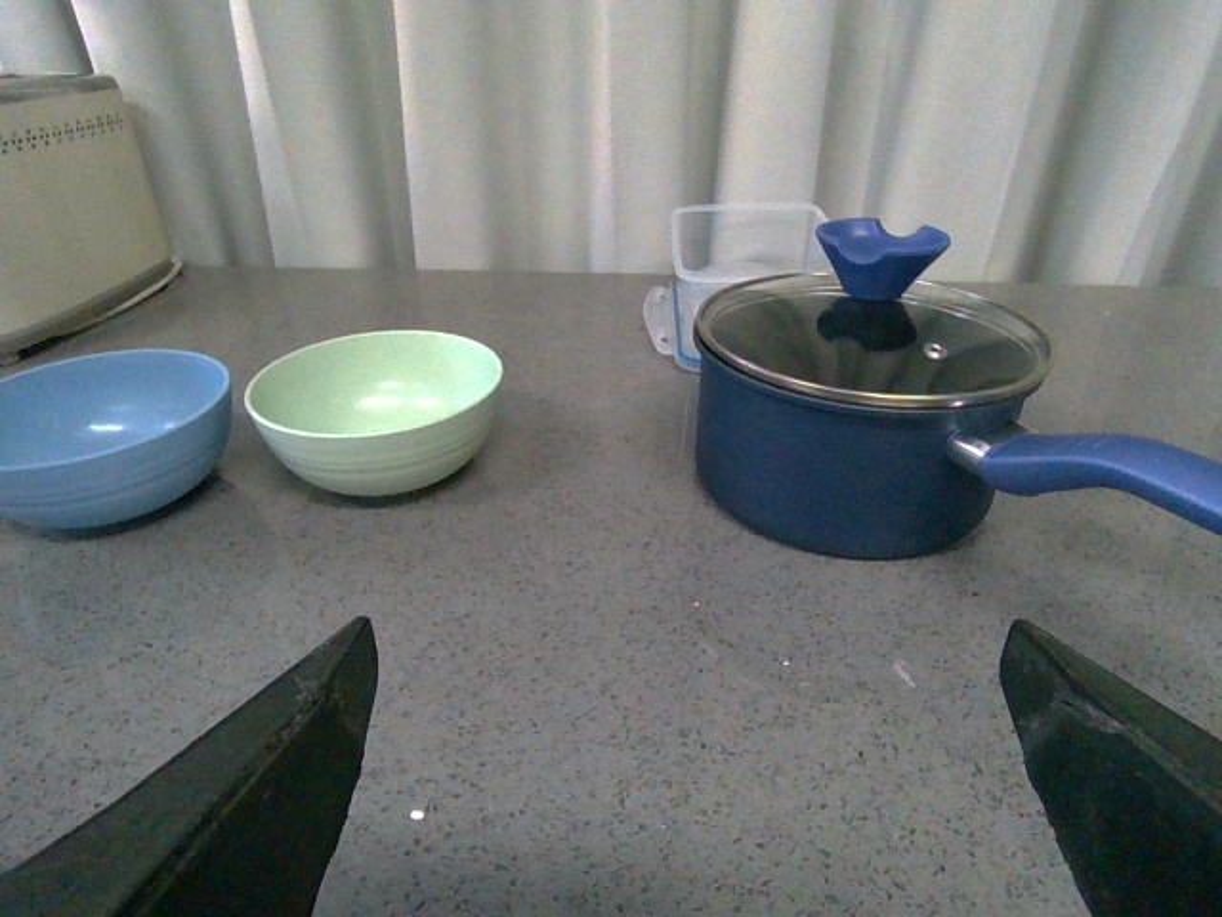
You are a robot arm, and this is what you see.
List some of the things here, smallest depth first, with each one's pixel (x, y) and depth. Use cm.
blue pot with lid: [869, 409], 30.9 cm
blue bowl: [105, 438], 43.7 cm
light green bowl: [384, 411], 46.6 cm
white curtain: [1051, 140], 69.9 cm
clear plastic container: [716, 247], 73.1 cm

